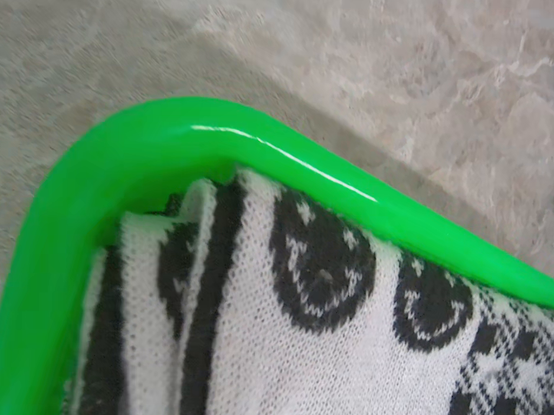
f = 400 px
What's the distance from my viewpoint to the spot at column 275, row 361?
6.1 inches
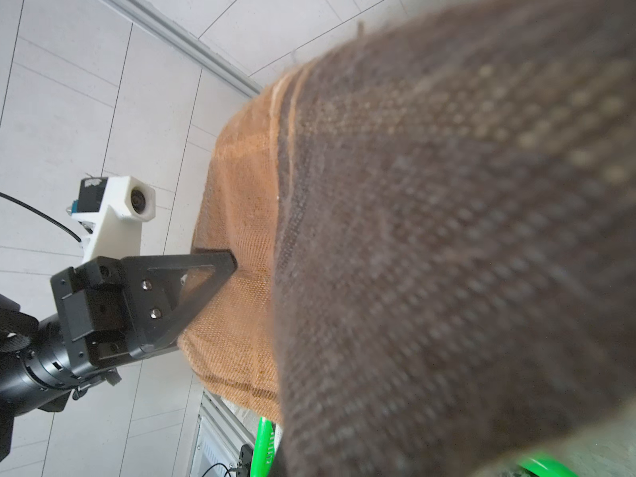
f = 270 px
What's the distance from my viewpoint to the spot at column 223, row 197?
7.8 inches
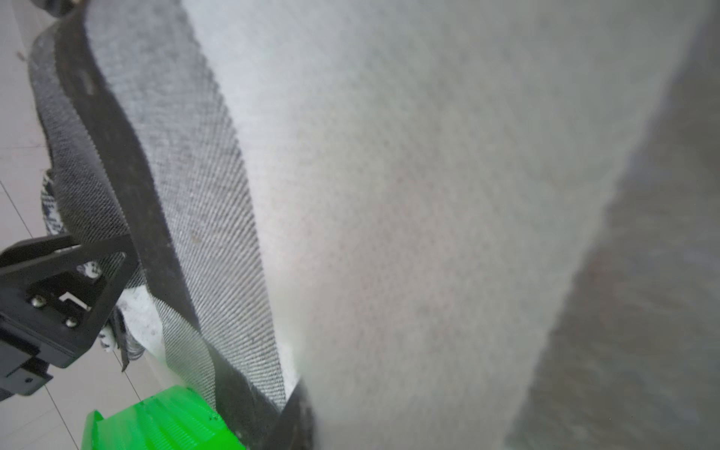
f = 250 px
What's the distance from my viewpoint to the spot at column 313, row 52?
1.9 inches
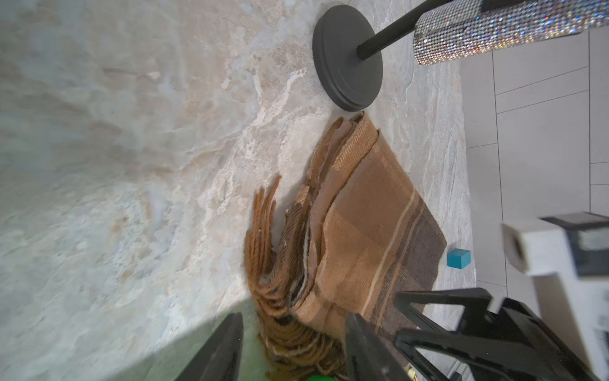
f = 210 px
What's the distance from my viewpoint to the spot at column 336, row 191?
9.5 inches
